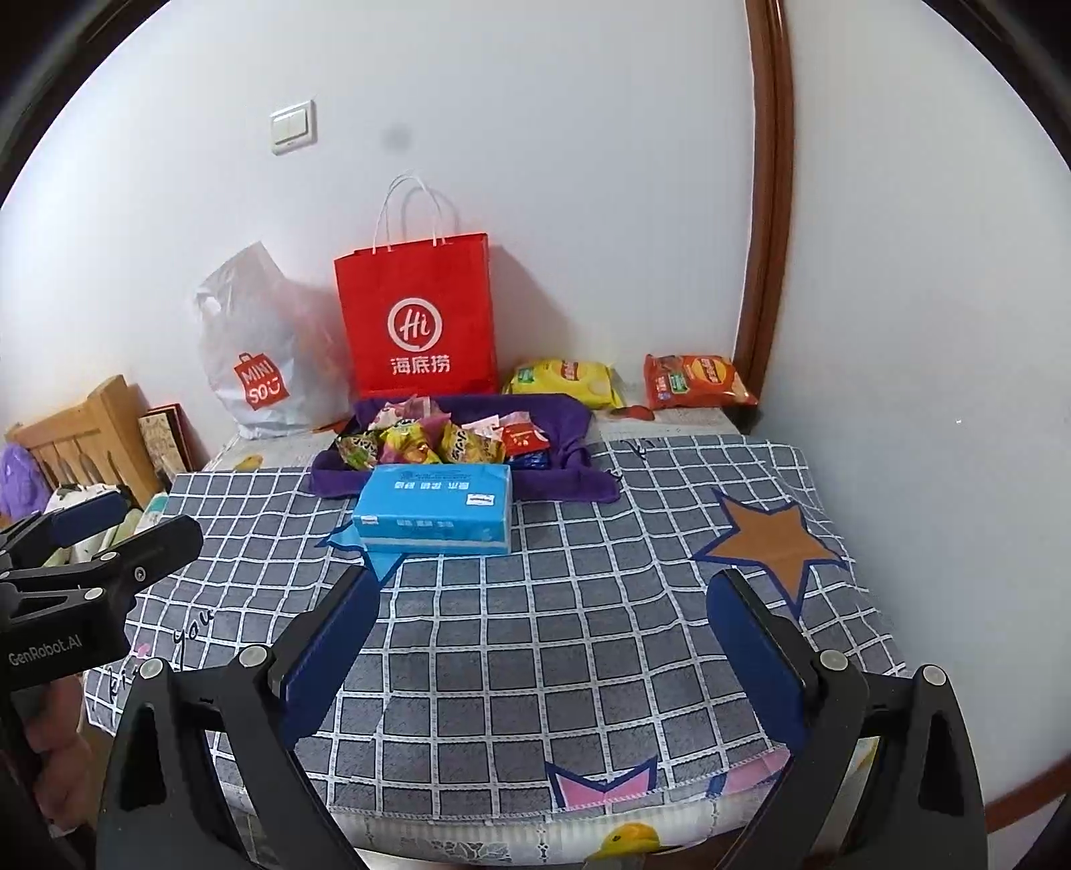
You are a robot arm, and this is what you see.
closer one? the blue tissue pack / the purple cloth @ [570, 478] The blue tissue pack.
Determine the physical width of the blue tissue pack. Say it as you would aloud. Ninety-three millimetres.
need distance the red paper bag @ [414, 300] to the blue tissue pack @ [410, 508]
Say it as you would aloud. Three hundred twenty-four millimetres.
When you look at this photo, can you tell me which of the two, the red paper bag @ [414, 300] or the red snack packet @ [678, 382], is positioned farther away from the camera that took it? The red snack packet.
